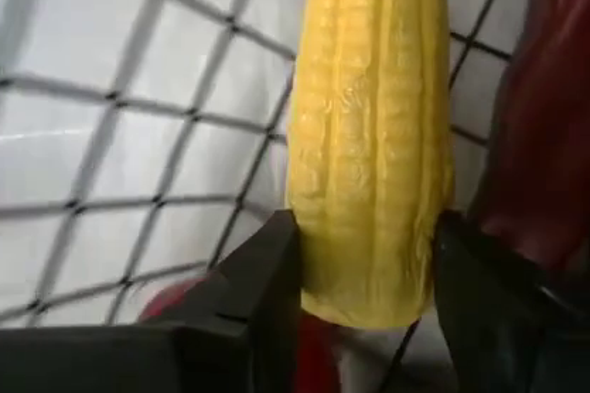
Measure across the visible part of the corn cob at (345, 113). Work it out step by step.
Physical size ≈ 3.4 cm
Edge pixels: (290, 113), (447, 113)
Size in pixels = 447 - 290 = 157 px
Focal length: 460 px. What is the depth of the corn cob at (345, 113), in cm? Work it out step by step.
Distance from the camera = focal length * physical size / size in pixels = 460 * 3.4 / 157 = 10.0 cm
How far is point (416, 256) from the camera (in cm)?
9.4
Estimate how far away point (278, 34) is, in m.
0.155
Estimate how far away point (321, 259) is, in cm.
9.5
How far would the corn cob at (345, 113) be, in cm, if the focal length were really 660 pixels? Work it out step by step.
Distance from the camera = focal length * physical size / size in pixels = 660 * 3.4 / 157 = 14.3 cm
